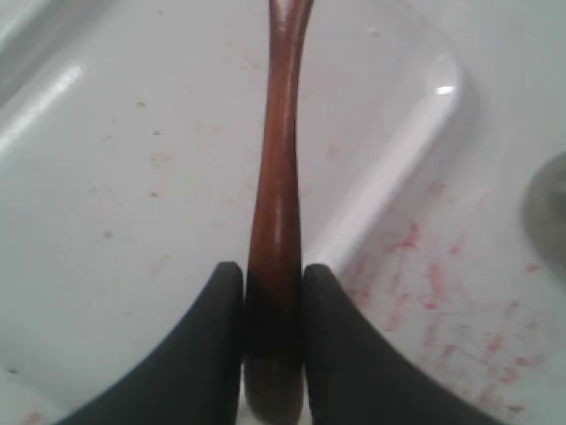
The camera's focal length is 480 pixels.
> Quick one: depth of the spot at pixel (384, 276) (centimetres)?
25.8 centimetres
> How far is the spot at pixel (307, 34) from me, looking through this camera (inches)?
10.1 inches
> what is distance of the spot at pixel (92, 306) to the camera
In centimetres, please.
22.1 centimetres
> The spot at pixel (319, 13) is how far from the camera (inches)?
10.2 inches
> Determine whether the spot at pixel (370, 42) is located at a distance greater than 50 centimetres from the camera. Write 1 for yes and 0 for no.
0
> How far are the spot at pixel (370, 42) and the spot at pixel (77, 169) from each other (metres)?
0.166 metres
